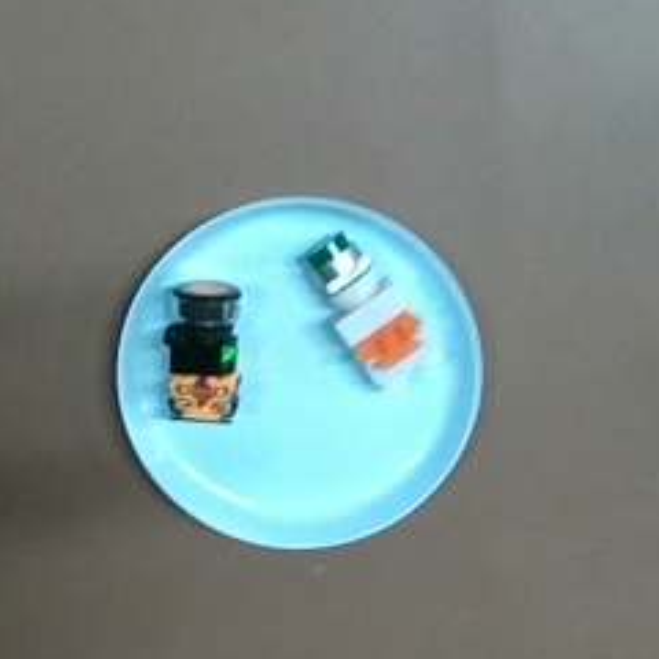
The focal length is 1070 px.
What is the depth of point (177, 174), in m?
0.536
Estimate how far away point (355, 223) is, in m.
0.533
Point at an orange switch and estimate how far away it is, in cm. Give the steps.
Position in the image: (385, 333)
Opposite edges: (321, 245), (411, 370)
Span in the image = √((411 - 321)² + (370 - 245)²) = 154 px
True span ≈ 7.8 cm
Depth = focal length · true span / span in the image = 1070 · 7.8 / 154 = 54.2 cm
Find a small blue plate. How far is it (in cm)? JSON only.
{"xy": [300, 484], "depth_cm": 56.8}
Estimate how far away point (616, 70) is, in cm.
51.8
